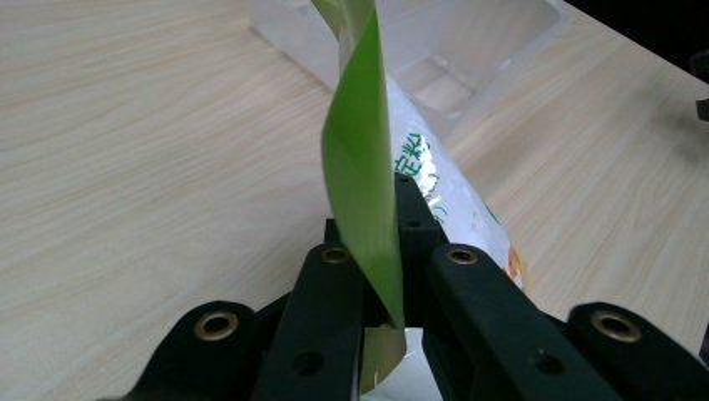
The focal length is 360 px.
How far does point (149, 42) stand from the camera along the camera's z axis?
29.3 cm

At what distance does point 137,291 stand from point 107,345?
0.027 metres

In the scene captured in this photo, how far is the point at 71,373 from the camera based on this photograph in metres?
0.159

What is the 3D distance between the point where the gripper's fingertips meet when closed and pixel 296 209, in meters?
0.129

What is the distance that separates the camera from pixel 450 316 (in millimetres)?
68

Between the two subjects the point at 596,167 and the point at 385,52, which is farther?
the point at 596,167

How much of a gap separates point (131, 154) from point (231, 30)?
15.9cm

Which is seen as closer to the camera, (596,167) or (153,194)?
(153,194)

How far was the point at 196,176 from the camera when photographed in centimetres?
23.0

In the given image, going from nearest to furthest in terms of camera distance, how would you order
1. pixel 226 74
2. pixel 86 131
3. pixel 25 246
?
1. pixel 25 246
2. pixel 86 131
3. pixel 226 74

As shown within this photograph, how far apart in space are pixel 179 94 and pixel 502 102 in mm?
283

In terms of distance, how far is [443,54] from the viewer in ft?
1.167

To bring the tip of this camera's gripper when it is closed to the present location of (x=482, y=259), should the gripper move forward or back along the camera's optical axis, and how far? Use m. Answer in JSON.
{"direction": "back", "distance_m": 0.035}

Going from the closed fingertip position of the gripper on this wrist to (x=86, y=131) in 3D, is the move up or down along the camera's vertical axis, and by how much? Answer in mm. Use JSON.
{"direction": "up", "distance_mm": 47}

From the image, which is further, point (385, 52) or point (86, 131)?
point (385, 52)

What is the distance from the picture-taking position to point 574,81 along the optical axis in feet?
1.325

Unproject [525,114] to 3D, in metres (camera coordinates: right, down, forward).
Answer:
(0.163, -0.083, 0.345)

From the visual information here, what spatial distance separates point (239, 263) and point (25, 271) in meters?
0.102

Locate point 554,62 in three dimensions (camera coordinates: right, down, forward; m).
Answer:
(0.232, -0.161, 0.418)

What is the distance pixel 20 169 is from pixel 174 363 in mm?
230

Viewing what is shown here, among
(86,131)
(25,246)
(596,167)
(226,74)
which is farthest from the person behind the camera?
(596,167)

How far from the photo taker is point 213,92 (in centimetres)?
27.5

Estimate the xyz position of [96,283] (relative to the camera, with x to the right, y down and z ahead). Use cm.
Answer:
(-13.1, 4.2, 18.2)

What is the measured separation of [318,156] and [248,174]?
52mm

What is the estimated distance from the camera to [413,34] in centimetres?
31.3

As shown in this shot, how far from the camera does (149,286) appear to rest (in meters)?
0.186

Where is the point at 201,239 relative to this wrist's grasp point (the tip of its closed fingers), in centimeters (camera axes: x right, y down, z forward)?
(-9.7, 2.0, 9.5)
